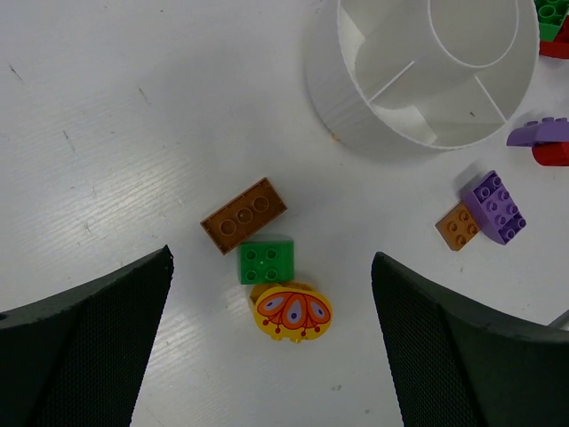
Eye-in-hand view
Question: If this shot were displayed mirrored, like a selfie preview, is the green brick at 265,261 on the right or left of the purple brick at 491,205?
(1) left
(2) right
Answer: 2

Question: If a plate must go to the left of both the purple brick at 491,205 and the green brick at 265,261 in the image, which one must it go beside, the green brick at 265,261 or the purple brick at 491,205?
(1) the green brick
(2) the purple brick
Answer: 1

